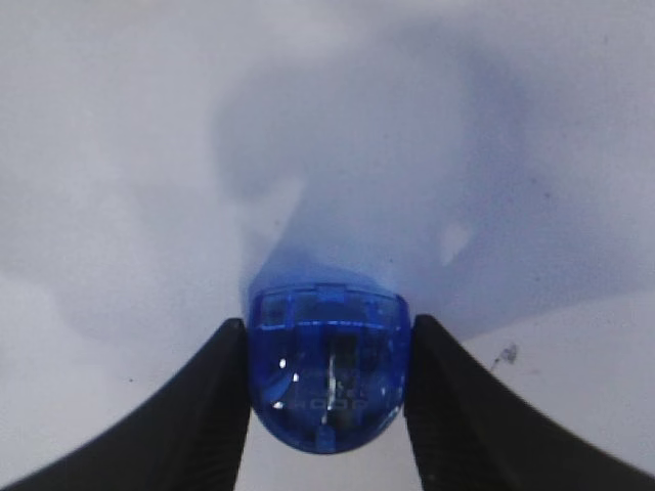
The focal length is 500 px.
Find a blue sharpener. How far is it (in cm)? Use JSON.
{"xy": [328, 362], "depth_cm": 11.0}
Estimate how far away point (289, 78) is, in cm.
10.3
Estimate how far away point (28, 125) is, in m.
0.108
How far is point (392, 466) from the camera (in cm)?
15.0
